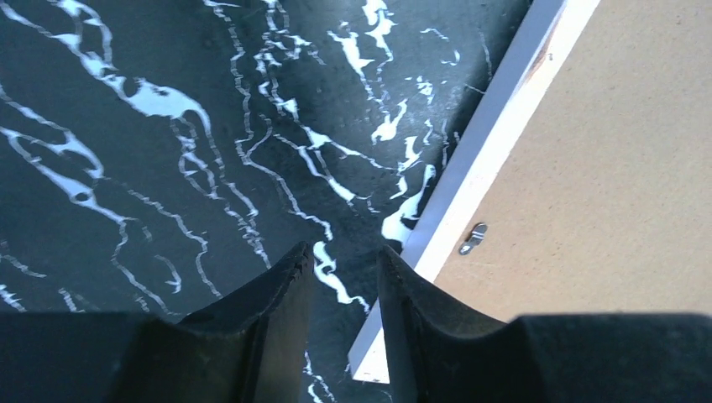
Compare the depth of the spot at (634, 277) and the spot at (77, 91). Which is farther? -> the spot at (634, 277)
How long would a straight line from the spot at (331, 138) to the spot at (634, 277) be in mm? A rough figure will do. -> 244 millimeters
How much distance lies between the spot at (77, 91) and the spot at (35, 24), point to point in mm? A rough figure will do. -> 26 millimeters
